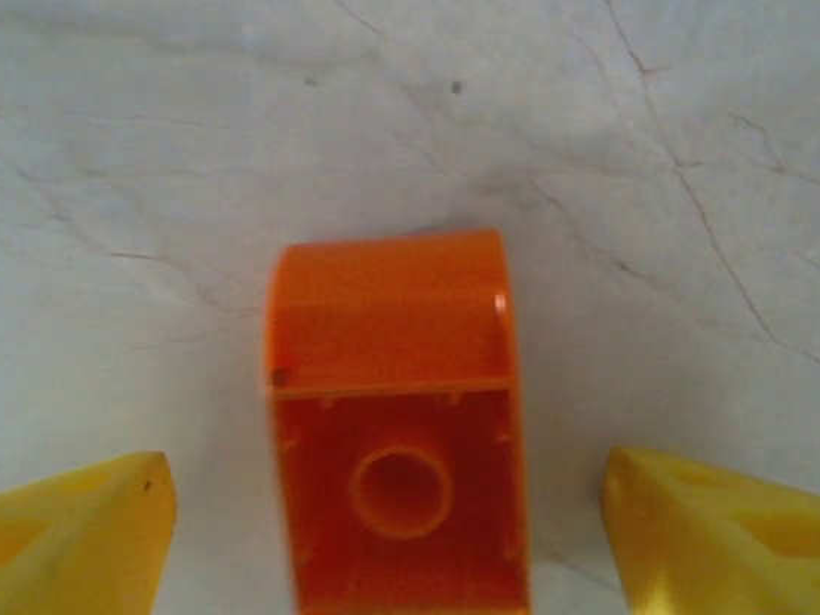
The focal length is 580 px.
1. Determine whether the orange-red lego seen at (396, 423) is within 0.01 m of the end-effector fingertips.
no
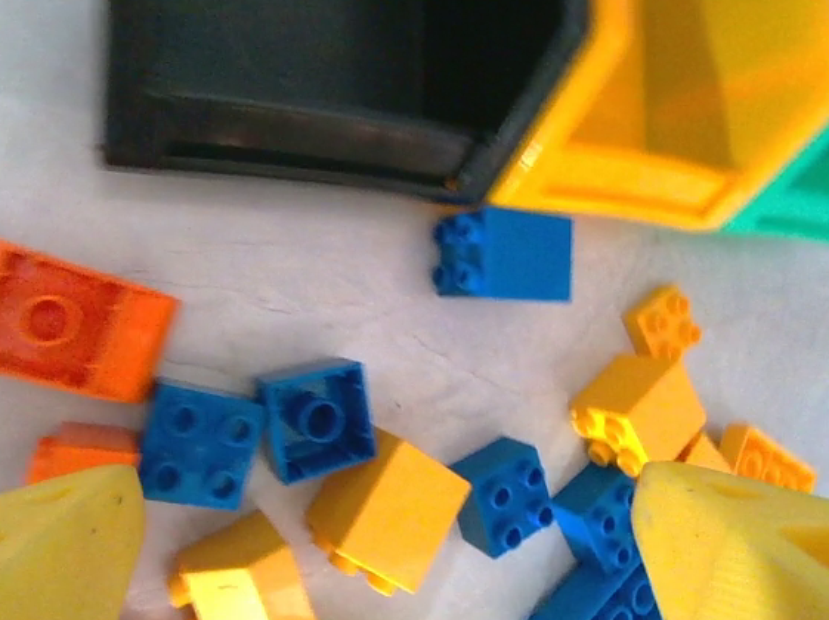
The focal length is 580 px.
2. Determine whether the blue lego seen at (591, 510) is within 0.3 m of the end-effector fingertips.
yes
